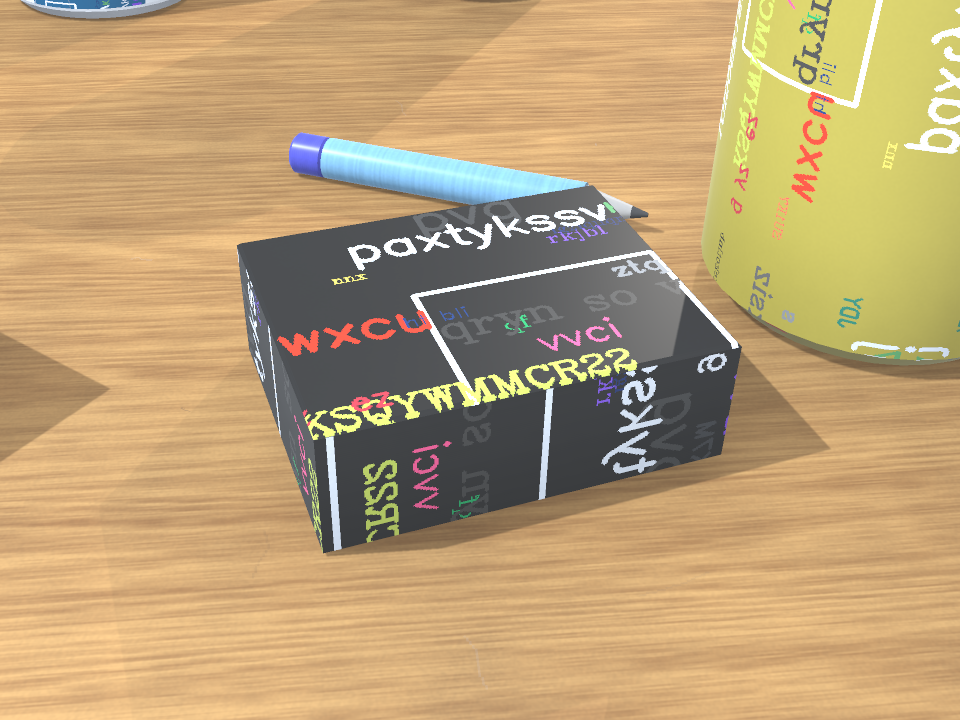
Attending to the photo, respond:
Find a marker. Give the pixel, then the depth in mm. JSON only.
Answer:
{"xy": [426, 173], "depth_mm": 323}

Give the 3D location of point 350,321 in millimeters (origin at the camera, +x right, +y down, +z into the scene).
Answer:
(-25, -8, 230)

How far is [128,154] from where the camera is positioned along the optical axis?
0.348 metres

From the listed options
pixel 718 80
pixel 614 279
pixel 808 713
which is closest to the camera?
pixel 808 713

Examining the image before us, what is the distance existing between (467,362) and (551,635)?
5.2 cm

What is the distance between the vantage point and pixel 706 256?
29.4cm

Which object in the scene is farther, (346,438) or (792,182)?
(792,182)

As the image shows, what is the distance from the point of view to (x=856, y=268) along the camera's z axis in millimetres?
254

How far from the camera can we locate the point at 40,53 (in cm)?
40.7

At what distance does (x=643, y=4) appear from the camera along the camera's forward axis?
0.458 metres

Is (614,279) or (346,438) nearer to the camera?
(346,438)

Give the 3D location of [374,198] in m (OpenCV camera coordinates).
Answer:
(-0.030, -0.046, 0.330)

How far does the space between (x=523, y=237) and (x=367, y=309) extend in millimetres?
43

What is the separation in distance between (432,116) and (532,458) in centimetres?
17.9

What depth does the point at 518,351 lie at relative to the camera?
0.224 meters

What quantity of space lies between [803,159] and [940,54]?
0.117 feet

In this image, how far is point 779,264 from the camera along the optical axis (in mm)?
265

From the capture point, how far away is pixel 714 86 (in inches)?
15.62
